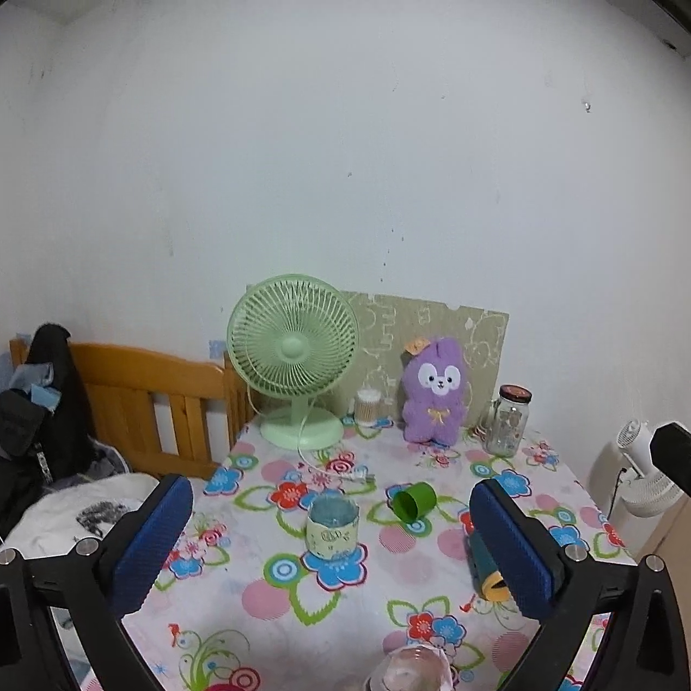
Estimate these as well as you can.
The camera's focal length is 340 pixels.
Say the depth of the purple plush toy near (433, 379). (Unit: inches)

25.9in

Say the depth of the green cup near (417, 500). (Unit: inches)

17.2in

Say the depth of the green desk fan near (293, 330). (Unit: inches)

20.2in

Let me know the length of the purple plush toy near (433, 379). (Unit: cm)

20.9cm

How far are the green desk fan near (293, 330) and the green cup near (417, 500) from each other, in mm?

312mm

